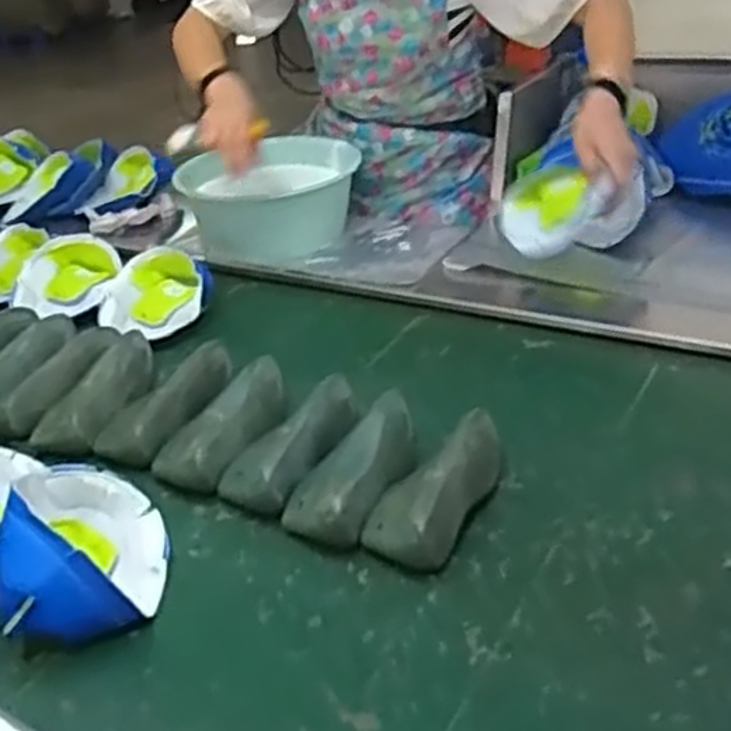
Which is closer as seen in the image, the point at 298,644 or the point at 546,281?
the point at 298,644

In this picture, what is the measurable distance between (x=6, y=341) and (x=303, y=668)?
0.662 metres

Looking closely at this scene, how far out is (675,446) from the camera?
1.026 metres

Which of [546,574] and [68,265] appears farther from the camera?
[68,265]

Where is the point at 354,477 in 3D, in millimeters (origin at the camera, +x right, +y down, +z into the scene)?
(-14, 102, 922)

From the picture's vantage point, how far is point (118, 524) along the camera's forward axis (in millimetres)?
928

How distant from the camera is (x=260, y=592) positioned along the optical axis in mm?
872

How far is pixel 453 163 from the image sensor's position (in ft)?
5.404

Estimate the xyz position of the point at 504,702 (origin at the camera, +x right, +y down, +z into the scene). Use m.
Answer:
(0.099, 0.242, 0.761)

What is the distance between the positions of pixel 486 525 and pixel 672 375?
361 mm

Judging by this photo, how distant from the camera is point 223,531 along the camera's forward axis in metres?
0.951

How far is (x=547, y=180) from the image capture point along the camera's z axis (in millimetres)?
1287

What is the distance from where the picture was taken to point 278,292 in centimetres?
144.1

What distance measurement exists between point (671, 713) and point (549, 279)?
2.418 ft

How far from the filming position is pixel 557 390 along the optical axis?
1142 millimetres

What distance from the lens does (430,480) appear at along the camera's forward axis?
904mm

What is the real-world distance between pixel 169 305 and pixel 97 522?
1.556 feet

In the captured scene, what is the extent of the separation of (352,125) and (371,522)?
89.3 centimetres

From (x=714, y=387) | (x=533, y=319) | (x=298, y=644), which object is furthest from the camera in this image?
(x=533, y=319)

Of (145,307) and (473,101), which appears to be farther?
(473,101)

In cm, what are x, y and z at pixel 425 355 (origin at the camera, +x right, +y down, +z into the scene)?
(7.5, -1.8, 123.7)

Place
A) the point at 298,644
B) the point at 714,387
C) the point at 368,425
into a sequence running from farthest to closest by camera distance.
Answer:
the point at 714,387, the point at 368,425, the point at 298,644

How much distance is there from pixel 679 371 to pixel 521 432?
234mm
